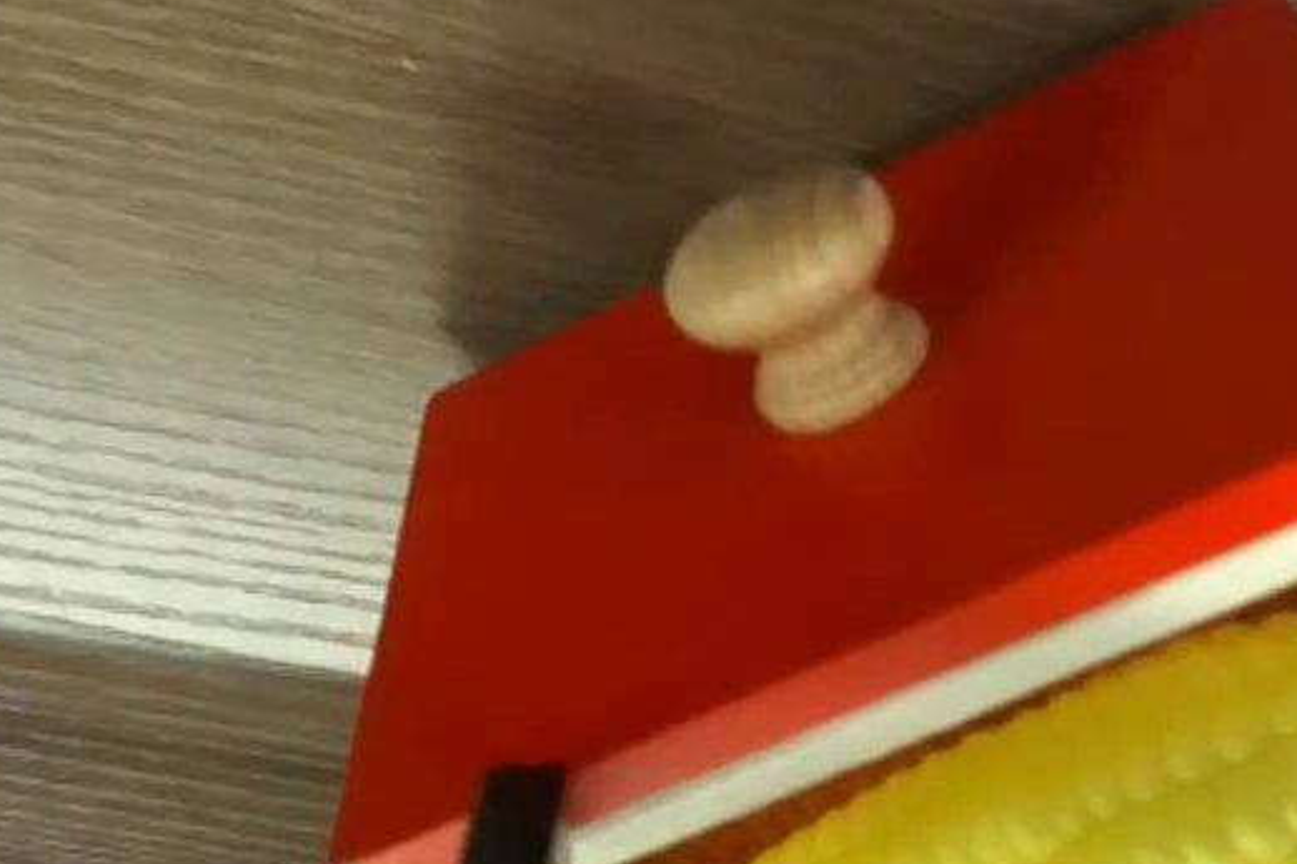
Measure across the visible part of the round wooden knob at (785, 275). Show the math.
Physical size ≈ 2.4 cm
Edge pixels: (754, 189), (840, 425)
Apparent size = √((840 − 754)² + (425 − 189)²) = 251 px
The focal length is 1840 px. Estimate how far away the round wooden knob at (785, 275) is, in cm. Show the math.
Distance = focal length × physical size ÷ apparent size = 1840 × 2.4 ÷ 251 = 17.6 cm
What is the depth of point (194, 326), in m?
0.240
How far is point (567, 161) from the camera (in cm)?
22.9
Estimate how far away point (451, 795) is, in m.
0.162
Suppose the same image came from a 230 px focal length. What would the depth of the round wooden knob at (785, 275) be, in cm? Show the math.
Distance = focal length × physical size ÷ apparent size = 230 × 2.4 ÷ 251 = 2.2 cm
